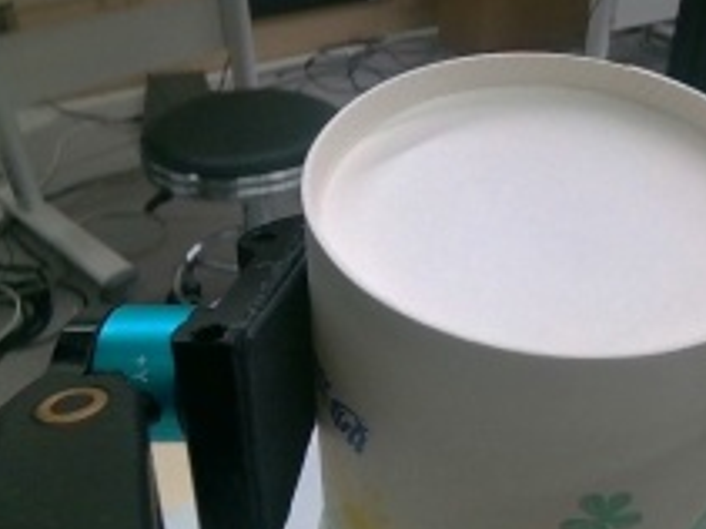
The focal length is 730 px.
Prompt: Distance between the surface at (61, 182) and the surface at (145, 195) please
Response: 23.6 centimetres

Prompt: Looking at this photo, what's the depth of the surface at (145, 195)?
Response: 187.4 centimetres

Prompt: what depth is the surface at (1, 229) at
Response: 172.8 centimetres

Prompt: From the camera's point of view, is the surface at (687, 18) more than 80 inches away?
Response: no

